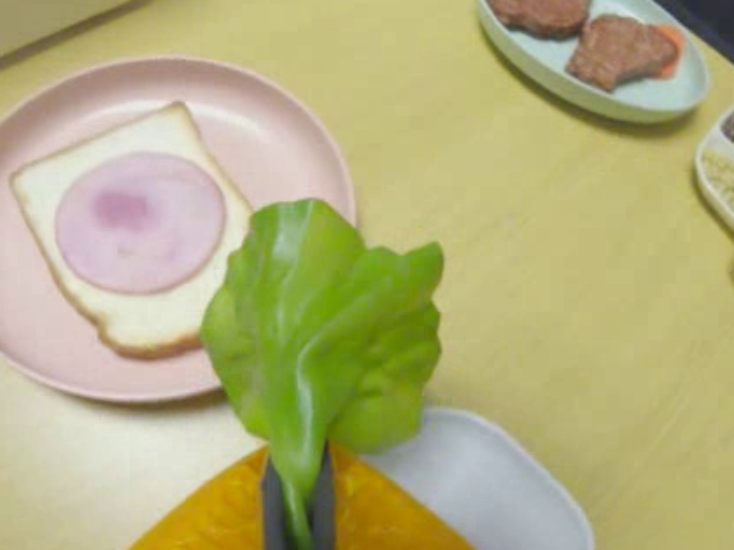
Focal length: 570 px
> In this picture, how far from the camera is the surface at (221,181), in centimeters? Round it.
27 cm
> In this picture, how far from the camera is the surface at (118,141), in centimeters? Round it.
26 cm
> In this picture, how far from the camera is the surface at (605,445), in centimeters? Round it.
27 cm
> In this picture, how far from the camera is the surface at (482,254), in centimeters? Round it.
31 cm
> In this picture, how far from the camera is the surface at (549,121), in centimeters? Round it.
37 cm
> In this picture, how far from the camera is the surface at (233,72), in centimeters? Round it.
29 cm
